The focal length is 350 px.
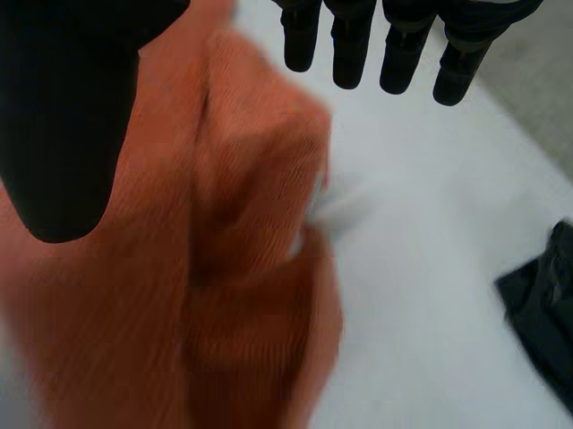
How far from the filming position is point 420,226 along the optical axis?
0.315 meters

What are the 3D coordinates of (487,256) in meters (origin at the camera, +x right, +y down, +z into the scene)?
(0.194, 0.042, 0.334)

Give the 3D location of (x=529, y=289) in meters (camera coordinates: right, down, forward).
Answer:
(0.213, 0.067, 0.302)

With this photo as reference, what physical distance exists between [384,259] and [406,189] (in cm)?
9.5

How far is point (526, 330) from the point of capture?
11.05 inches

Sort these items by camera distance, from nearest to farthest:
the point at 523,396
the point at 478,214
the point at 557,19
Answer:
the point at 523,396 → the point at 478,214 → the point at 557,19

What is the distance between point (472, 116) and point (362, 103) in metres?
0.237

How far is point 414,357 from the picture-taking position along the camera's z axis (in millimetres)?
241

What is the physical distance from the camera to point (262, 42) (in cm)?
38.5

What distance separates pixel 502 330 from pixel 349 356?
5.96 inches

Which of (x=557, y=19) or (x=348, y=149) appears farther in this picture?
(x=557, y=19)

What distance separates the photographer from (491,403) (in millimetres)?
249

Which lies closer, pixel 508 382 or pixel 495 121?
pixel 508 382

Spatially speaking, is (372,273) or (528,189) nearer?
(372,273)

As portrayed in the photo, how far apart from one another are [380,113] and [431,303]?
22.1 cm

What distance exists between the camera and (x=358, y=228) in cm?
28.3

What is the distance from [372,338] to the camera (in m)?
0.235

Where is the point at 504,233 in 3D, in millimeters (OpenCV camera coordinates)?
(236, 24, 373)

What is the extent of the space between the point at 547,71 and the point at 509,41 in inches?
2.99

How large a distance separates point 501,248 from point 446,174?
9.4cm

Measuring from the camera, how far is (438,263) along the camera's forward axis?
0.300 metres

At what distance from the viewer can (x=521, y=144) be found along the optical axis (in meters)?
0.565

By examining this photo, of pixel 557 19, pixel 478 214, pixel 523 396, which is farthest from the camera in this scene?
pixel 557 19
